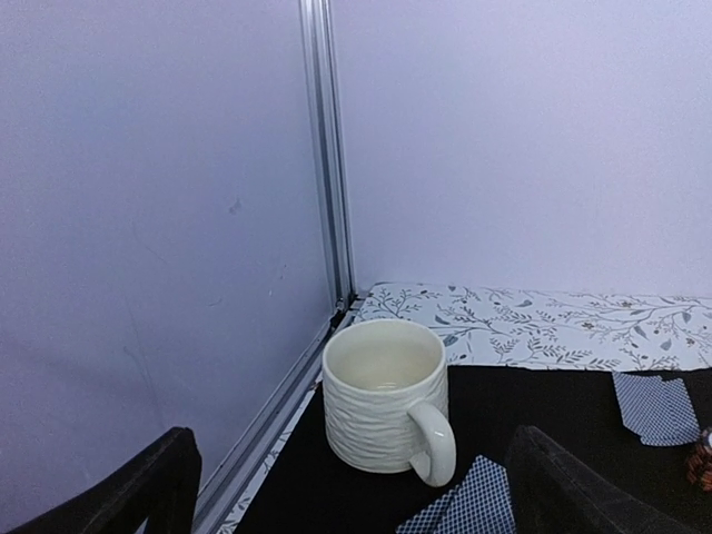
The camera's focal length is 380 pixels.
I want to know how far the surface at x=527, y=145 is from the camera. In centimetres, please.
Its depth is about 42.2 cm.
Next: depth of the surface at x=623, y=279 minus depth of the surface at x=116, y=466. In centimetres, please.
About 23.4 cm.
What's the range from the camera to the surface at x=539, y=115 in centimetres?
40.3 cm from the camera.
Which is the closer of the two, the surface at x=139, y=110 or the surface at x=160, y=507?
I'd say the surface at x=160, y=507.
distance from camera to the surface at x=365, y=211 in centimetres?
Approximately 52.7 cm.
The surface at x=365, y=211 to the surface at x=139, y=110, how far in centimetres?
That's roughly 34.9 cm.
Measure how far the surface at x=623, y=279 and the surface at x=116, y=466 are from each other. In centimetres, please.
About 60.4 cm apart.
